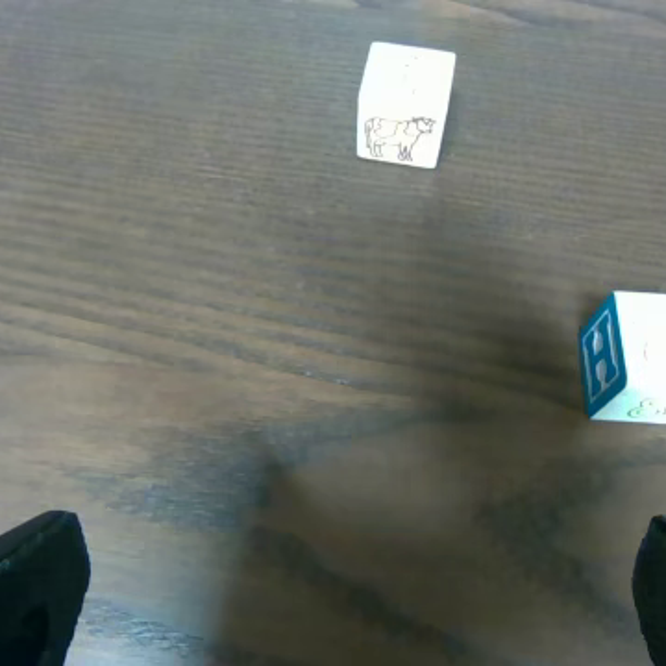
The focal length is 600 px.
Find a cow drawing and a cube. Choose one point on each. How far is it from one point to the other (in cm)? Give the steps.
Cow drawing: at (385, 132), depth ≈ 21.0 cm
Cube: at (653, 341), depth ≈ 16.3 cm
Offset in the image plane ≈ 10.1 cm
Depth offset = 21.0 - 16.3 = 4.7 cm
Total distance = sqrt(offset in the image plane^2 + depth offset^2) = sqrt(10.1^2 + 4.7^2) = 11.1 cm
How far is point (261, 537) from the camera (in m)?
0.17
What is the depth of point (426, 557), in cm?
16.7
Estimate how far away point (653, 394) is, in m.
0.16
